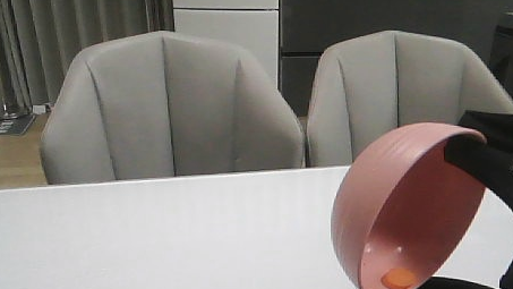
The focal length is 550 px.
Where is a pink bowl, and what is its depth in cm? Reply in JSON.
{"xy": [404, 207], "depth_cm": 42.2}
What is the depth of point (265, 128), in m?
1.088
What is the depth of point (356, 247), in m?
0.342
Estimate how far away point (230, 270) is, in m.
0.636
